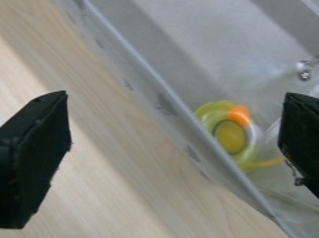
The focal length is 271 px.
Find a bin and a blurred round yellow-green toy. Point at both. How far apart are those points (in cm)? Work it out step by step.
Bin: at (235, 9), depth ~ 37.8 cm
Blurred round yellow-green toy: at (227, 129), depth ~ 29.9 cm
Gap across the image ~ 16.1 cm
Depth gap = 37.8 - 29.9 = 7.9 cm
Straight-line distance = sqrt(gap across the image**2 + depth gap**2) = sqrt(16.1**2 + 7.9**2) = 17.9 cm
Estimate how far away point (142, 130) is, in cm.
35.3
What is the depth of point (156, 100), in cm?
19.0
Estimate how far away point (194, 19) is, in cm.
37.6
